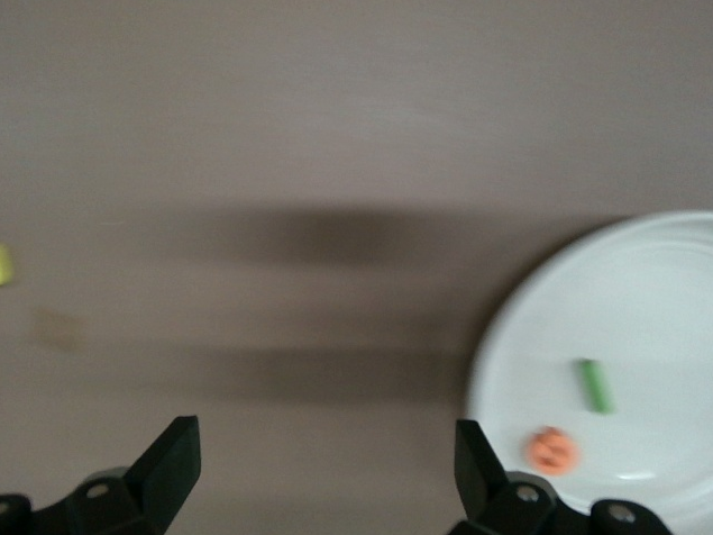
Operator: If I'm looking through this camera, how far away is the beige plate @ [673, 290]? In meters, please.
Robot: 0.224 meters.
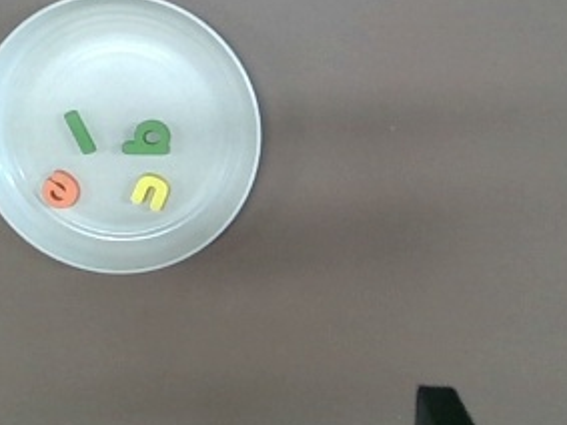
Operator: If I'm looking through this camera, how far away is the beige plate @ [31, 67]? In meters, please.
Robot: 0.526 meters.
